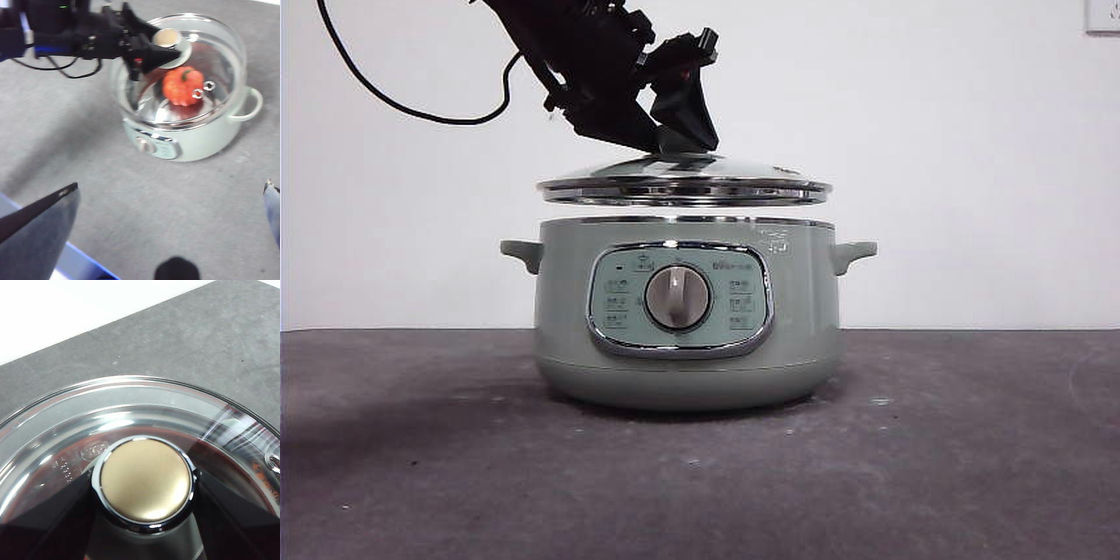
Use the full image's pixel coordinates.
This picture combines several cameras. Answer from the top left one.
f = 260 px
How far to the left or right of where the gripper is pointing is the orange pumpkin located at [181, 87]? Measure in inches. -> Roughly 0.7 in to the right.
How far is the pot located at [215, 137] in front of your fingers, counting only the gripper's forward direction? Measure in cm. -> 31.4 cm ahead.
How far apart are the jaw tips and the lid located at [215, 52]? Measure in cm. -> That's about 43.8 cm.
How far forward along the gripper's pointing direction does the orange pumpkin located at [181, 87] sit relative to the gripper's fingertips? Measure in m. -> 0.393 m or so.
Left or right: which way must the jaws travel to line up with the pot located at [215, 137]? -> The answer is right.
